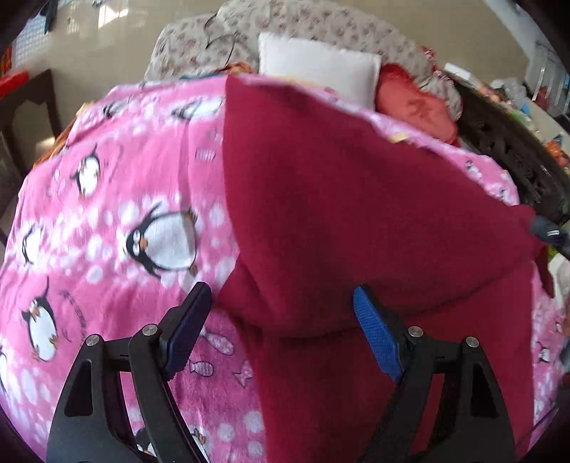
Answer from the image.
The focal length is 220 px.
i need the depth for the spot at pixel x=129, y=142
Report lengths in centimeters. 14.1cm
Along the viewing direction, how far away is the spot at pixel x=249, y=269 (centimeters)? 11.4cm
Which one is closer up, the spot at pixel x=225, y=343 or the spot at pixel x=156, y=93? the spot at pixel x=225, y=343
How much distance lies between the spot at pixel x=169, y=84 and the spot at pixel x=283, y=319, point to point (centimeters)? 45.6cm
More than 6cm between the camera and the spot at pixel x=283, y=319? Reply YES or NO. YES
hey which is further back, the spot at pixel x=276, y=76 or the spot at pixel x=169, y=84 the spot at pixel x=276, y=76
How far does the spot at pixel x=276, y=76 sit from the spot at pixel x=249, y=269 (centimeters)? 61.4cm
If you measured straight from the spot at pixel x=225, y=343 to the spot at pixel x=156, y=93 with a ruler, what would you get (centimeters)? 35.1cm
